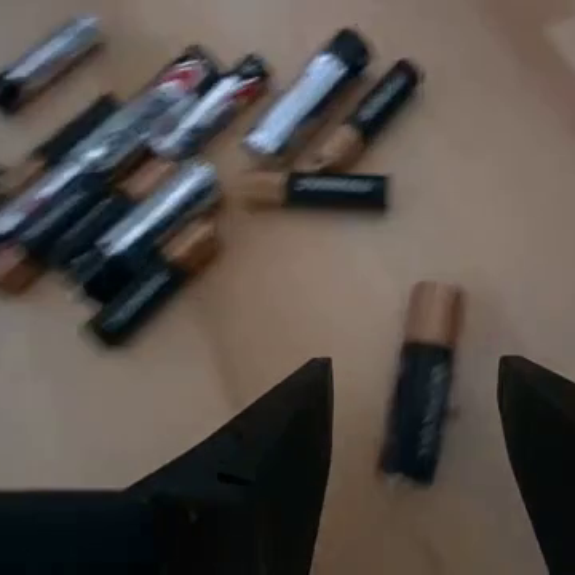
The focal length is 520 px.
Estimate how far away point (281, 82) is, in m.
0.170
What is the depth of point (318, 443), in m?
0.088
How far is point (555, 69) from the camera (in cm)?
16.6
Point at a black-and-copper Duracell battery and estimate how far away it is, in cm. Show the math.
Location: (419, 406)
Edges: (406, 476), (442, 284)
Span in the image = √((442 - 406)² + (476 - 284)²) = 195 px
Physical span ≈ 5.0 cm
Distance = focal length × physical span / span in the image = 520 × 5.0 / 195 = 13.3 cm
